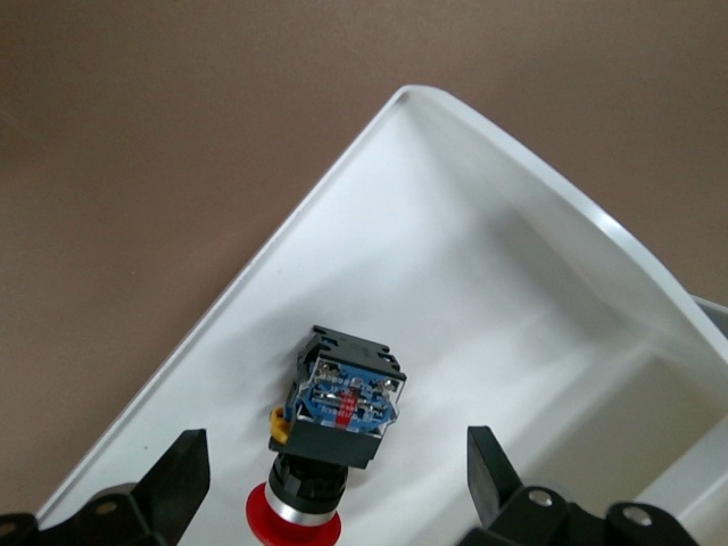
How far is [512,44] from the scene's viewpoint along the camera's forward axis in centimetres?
29.2

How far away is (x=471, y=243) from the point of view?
18.1 cm

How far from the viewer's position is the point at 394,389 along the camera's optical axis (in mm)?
159

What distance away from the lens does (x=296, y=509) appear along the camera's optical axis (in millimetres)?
156

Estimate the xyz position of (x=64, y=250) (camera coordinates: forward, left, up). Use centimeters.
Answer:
(28.7, 19.9, 1.6)

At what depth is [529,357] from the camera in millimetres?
200

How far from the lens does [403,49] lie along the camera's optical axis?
283 mm

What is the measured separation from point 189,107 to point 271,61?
0.059 meters

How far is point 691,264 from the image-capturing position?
368 mm

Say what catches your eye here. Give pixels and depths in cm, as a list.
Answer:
- button [339, 415]: 15.3 cm

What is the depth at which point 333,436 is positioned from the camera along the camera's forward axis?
0.505 ft

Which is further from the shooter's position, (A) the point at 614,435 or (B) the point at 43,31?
(B) the point at 43,31

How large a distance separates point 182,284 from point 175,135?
3.92 inches

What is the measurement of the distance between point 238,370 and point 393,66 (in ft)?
0.707

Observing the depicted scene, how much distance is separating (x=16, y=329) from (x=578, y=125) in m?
0.419

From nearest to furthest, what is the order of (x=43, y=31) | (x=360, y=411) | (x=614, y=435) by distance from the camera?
(x=360, y=411) → (x=614, y=435) → (x=43, y=31)

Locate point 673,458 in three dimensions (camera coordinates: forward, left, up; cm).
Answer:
(17.2, -12.1, -7.3)

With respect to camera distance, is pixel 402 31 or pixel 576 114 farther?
pixel 576 114
